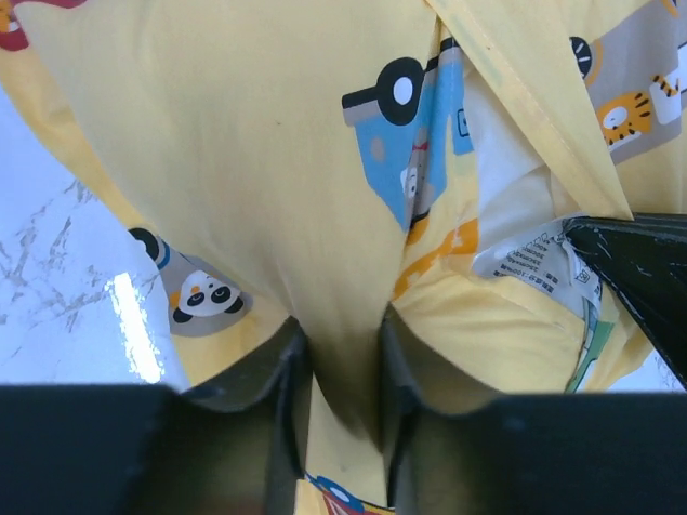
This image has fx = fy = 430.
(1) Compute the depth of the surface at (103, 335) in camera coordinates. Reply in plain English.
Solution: Somewhere near 20.6 cm.
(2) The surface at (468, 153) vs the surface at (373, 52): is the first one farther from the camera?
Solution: Yes
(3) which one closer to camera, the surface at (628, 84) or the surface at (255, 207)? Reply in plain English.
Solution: The nearer one is the surface at (255, 207).
